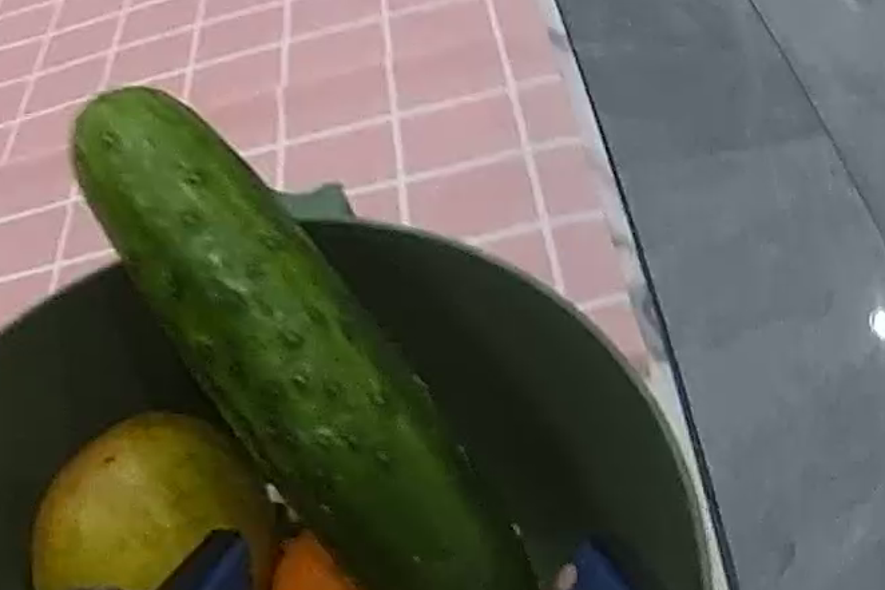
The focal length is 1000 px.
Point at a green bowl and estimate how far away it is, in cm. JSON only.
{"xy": [566, 434], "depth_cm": 21.6}
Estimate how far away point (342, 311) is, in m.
0.20
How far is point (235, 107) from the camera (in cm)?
42.1
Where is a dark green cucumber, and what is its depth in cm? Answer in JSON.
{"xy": [306, 379], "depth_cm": 18.9}
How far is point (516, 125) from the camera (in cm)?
37.1
